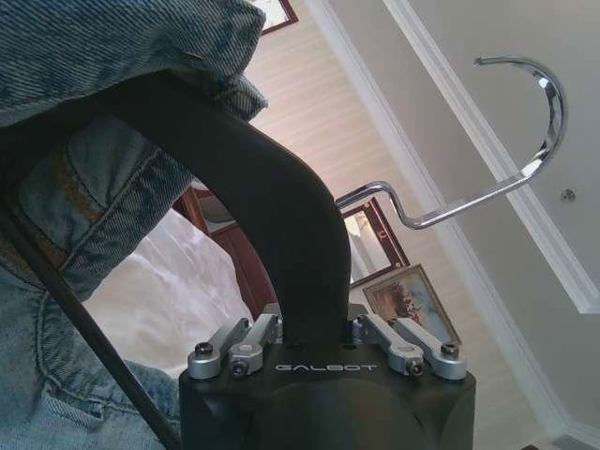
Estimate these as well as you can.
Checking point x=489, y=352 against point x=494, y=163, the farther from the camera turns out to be point x=489, y=352.
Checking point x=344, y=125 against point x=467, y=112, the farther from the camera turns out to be point x=344, y=125.
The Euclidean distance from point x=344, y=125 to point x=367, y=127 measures 0.25 meters.
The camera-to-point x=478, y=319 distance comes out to 3.44 meters.
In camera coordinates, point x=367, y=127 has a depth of 3.95 meters.
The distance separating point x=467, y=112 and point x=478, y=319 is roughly 1.91 meters.
